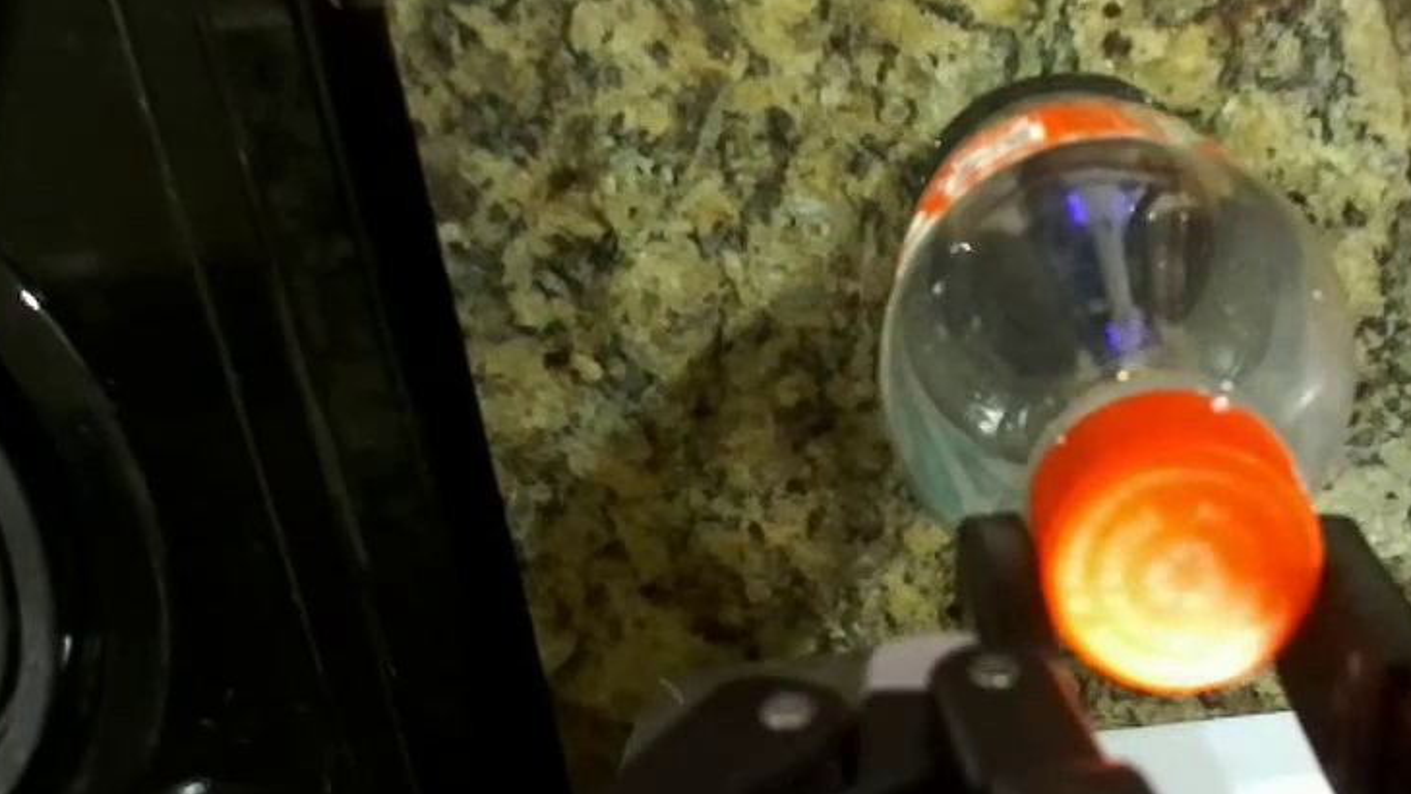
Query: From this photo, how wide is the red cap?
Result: ~30 millimeters
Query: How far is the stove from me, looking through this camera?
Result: ~343 millimeters
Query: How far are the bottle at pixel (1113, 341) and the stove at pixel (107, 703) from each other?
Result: ~278 millimeters
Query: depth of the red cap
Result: ~153 millimeters
